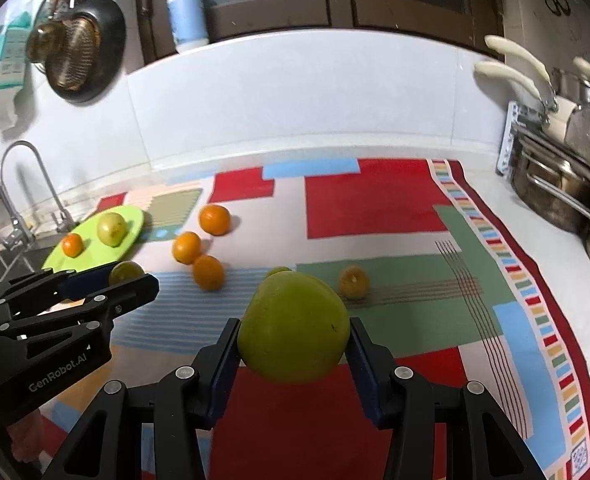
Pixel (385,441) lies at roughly 12 centimeters from the camera.
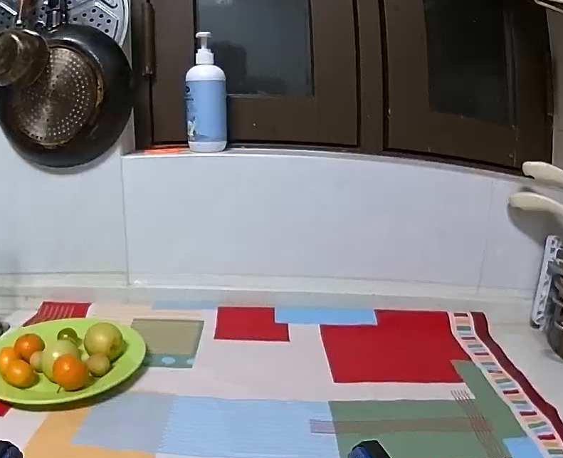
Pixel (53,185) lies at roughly 62 centimeters from the camera.
